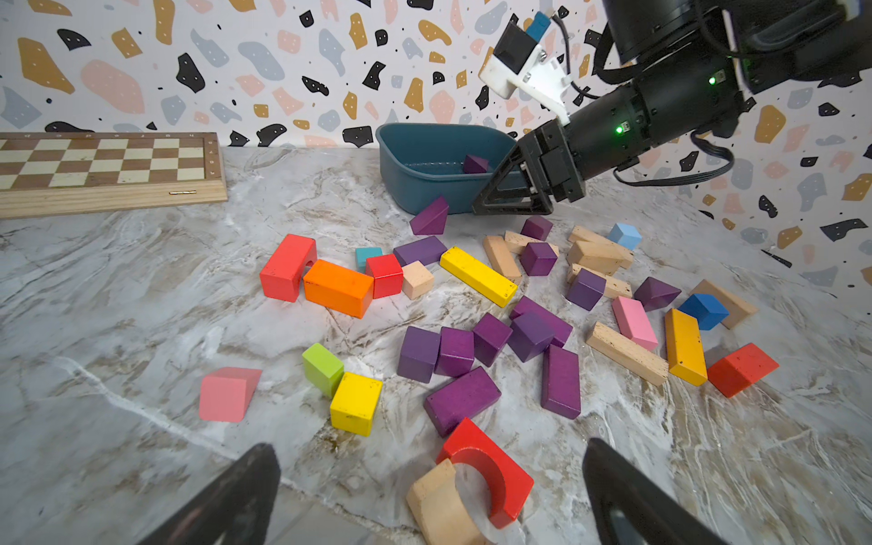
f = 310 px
Operator: Which way is the teal storage bin @ x=409, y=174 from the fingertips, left or right, and how far? Use centimetres.
Robot: 2.6 cm left
Operator: Which would be closer to the fingertips, the purple wedge @ x=432, y=216 or the tan arch @ x=439, y=500?
Robot: the tan arch
Operator: Is it an upward or downward move in the gripper's image to point at the red arch @ x=485, y=468?
Robot: down
Operator: Before approaching the chessboard @ x=104, y=164, how far must I move horizontally and vertically to be lined up? Use centimetres.
Robot: 34.6 cm left and 4.6 cm up
Operator: Along the viewing direction, how far away is the red arch @ x=485, y=468? Use centimetres.
Robot: around 20.9 cm
Operator: Which way to the red arch @ x=485, y=468 from the tool tip, left or right?
Robot: right
Operator: What distance along the pointing axis separates the jaws from the chessboard @ x=104, y=164? Use centimetres.
Robot: around 28.0 cm
